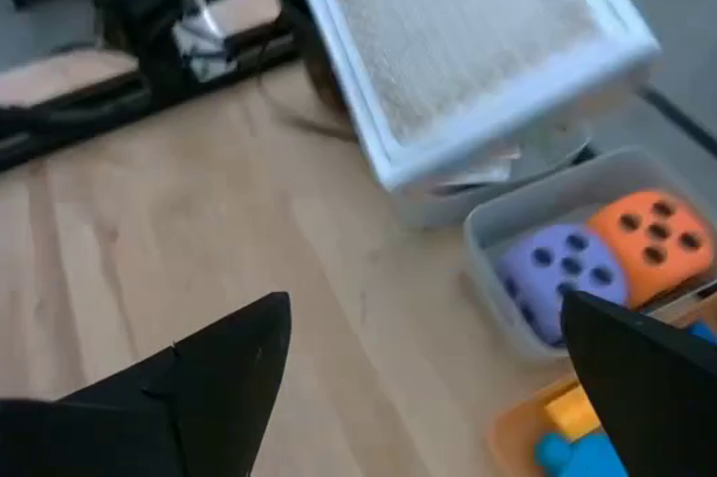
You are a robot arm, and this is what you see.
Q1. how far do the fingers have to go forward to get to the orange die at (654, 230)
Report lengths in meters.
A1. 0.244 meters

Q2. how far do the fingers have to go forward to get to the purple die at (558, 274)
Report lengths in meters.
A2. 0.211 meters

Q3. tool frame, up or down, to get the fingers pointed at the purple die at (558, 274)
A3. down

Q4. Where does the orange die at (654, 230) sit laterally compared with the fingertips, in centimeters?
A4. right 21.3 centimeters

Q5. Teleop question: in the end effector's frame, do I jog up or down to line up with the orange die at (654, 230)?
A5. down

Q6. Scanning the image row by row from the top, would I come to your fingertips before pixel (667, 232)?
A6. no

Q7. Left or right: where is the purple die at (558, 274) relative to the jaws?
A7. right

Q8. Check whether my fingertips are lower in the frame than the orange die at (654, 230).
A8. yes

